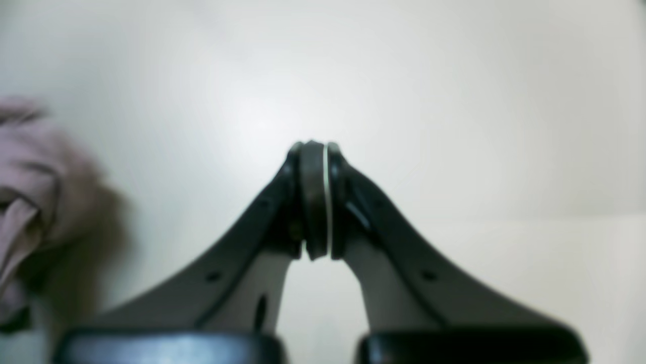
Please give distance of the point at (167, 201) from the point at (580, 181). Answer in inches. Just the number. Answer: 14
Depth to the point at (171, 234), please. Answer in inches. Just the number. Answer: 9
Is the point at (580, 181) nearer than 5 inches to the camera or not? Answer: No.
does the point at (476, 110) exceed 7.2 inches in distance from the camera Answer: Yes.
Can you estimate how far the point at (171, 234) is from the point at (449, 118) in inches? Just the number. Answer: 10
Depth estimate for the point at (167, 201), please. Answer in inches. Just the number. Answer: 9
how far between the point at (476, 110) and the point at (411, 37)
Answer in inches. Just the number. Answer: 4
Compute the depth of the point at (262, 36) in camera coordinates. Answer in inches. Just the number. Answer: 11
